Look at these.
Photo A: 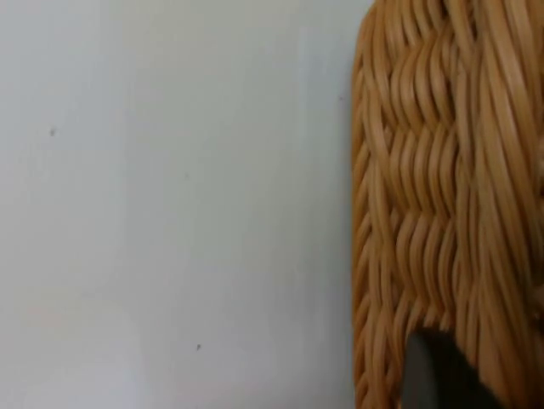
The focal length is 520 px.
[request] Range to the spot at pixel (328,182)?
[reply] 17.7 cm.
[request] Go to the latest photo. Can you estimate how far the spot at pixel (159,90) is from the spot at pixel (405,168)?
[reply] 7.1 cm.
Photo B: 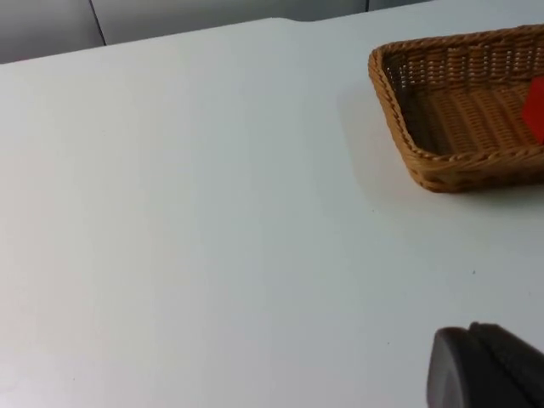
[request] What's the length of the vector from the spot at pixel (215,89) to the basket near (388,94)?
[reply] 23.6 cm.
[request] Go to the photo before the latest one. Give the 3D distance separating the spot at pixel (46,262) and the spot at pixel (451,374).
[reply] 9.6 cm.
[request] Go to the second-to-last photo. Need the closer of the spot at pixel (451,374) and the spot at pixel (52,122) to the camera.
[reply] The spot at pixel (451,374).
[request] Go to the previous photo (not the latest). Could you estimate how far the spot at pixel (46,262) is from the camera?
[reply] 12.9 cm.
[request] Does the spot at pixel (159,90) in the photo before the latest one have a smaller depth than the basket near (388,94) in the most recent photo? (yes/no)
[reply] Yes.
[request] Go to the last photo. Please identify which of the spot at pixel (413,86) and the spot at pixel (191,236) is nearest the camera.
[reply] The spot at pixel (191,236).
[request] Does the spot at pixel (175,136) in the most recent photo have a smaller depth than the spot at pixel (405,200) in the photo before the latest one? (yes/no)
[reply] No.
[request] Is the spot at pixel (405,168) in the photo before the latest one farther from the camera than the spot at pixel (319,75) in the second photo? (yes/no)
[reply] No.
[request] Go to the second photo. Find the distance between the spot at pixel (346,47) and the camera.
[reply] 71.0 cm.
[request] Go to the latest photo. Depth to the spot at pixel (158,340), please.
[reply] 43.2 cm.
